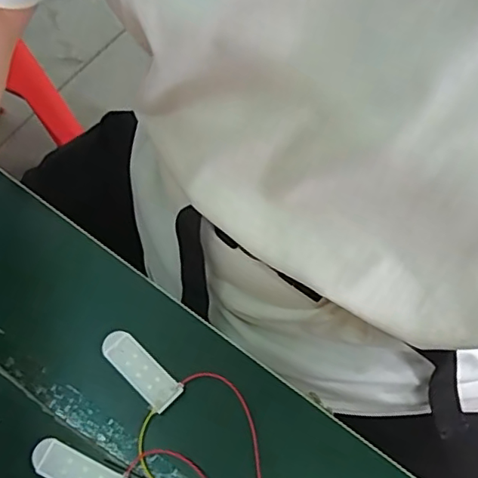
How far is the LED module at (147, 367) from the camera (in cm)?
33.6
